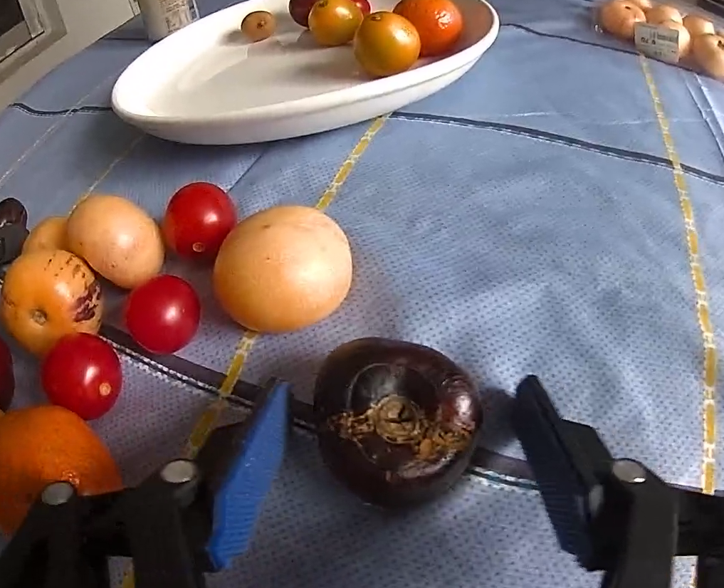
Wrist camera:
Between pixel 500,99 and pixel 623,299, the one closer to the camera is pixel 623,299.
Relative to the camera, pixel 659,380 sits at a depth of 4.6 inches.
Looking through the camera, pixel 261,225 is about 5.4 inches away.
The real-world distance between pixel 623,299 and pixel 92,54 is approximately 24.1 inches.
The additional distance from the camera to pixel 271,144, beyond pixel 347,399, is 4.3 inches.
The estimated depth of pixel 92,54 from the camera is 16.7 inches.
